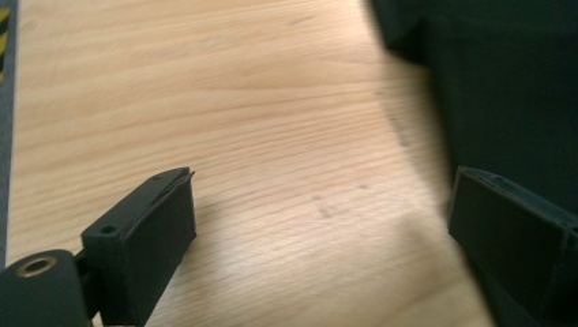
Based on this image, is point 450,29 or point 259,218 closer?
point 259,218

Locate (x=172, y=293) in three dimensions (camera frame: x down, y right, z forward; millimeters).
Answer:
(44, -39, 99)

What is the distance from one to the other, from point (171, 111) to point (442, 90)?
0.407 ft

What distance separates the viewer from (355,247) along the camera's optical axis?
10.8 centimetres

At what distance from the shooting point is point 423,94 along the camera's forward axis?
0.14 m

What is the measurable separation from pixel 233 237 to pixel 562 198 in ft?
0.38

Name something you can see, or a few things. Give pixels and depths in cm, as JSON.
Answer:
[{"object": "dark cloth", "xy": [505, 102], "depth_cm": 12.6}]

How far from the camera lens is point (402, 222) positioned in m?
0.11

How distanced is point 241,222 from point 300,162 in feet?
0.11

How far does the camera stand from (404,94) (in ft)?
0.45

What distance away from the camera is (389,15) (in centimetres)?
15.9

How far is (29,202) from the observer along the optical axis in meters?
0.11

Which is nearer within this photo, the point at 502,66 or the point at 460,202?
the point at 460,202

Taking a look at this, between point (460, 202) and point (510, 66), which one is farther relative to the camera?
point (510, 66)

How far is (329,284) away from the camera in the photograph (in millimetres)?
102

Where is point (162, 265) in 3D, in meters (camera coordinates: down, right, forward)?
(0.025, -0.031, 0.072)

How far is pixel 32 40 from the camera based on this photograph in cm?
14.3

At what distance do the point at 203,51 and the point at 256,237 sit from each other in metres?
0.10
